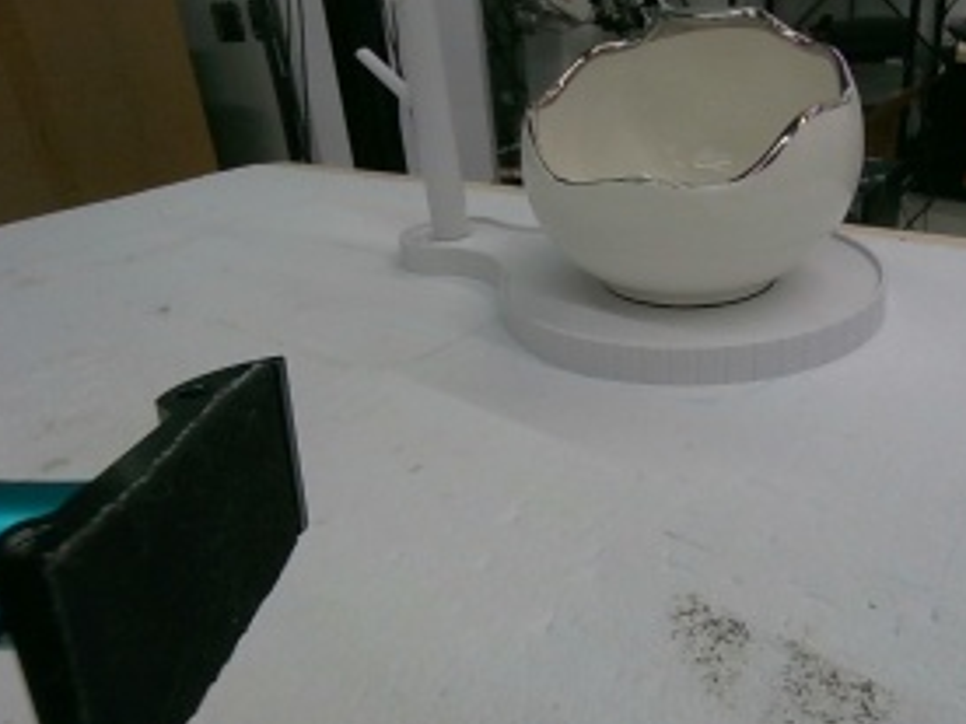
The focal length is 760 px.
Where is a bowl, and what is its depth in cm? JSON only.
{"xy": [694, 148], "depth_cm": 35.1}
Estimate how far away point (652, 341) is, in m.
0.276
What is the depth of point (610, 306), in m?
0.308
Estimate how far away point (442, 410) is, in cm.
26.9
